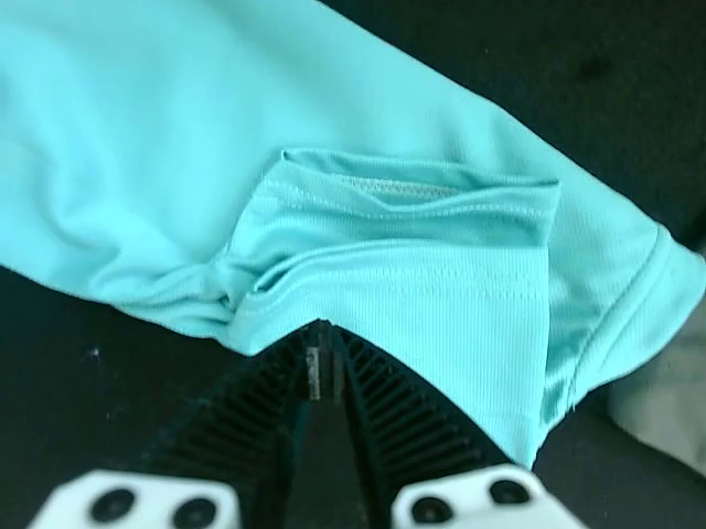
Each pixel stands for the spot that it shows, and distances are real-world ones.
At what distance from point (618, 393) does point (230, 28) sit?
0.22 meters

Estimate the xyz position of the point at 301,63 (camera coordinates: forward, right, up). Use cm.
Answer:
(18.4, -1.7, 7.1)

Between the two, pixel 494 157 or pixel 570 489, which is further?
pixel 570 489

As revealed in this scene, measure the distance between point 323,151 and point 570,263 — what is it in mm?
106

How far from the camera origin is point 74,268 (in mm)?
203

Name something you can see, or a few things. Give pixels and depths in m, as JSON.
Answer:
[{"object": "turquoise shirt", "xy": [408, 266], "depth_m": 0.184}]

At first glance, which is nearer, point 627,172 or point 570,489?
point 627,172

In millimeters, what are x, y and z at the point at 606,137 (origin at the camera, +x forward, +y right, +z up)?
(193, 99, 46)

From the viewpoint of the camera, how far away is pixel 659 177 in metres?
0.20

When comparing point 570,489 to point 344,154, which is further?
point 570,489

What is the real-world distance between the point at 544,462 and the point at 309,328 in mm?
180

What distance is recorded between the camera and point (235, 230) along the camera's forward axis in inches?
7.80

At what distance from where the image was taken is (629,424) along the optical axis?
0.687ft

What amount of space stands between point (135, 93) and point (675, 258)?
0.21m

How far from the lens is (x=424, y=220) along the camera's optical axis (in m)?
0.20

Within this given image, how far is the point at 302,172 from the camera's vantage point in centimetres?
19.2

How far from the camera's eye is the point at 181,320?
211 mm

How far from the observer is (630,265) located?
191 millimetres
